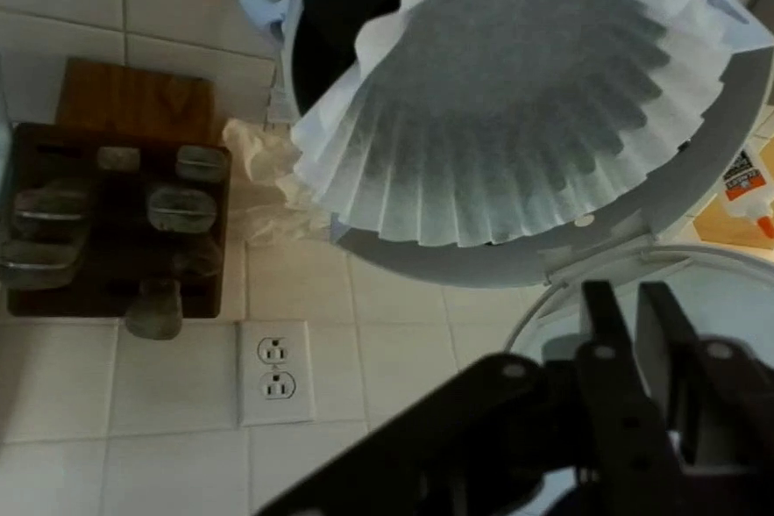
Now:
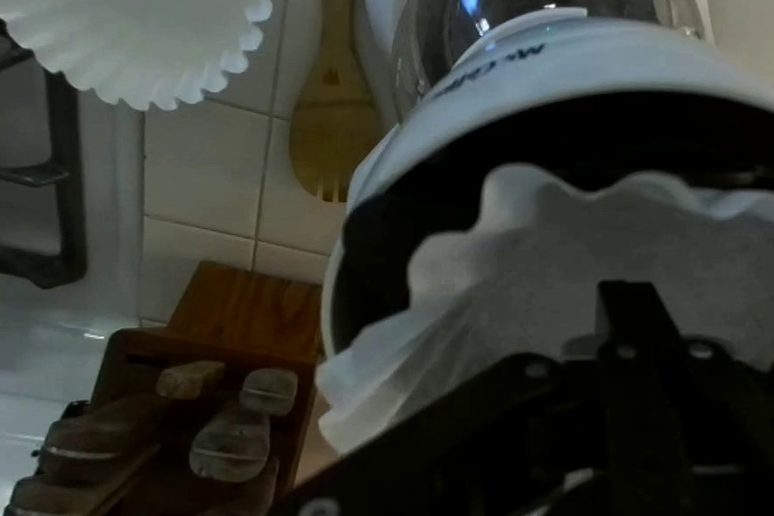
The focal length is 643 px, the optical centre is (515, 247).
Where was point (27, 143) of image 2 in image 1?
out of view
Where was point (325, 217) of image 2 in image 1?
[199, 5]
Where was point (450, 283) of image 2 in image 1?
[385, 34]
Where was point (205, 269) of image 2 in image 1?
[75, 66]
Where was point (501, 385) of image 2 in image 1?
on the gripper
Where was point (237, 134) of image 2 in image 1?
out of view
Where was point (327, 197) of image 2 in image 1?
out of view
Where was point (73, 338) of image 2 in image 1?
out of view
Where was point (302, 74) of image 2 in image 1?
out of view
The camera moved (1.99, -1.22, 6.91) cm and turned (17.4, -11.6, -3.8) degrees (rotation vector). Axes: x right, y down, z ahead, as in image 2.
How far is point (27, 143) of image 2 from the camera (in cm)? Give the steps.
In image 1: out of view, so can't triangulate
Depth ≈ 46.1 cm
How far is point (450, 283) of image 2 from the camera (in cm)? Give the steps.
In image 1: (385, 34)
Lens distortion: small
Corrected for the turn = (385, 34) rotated by (-17.4, 11.6, 3.8) degrees = (528, 236)
Disparity in x = 528 - 450 = 78 px
Pixels from centre = 528 - 515 = 13 px
Depth = (focal length × move right - pixels from centre × move ahead) / disparity = (643 × 1.99 - 13 × 6.91) / 78 = (1279.57 - 89.83) / 78 = 1189.74 / 78 = 15.3 cm
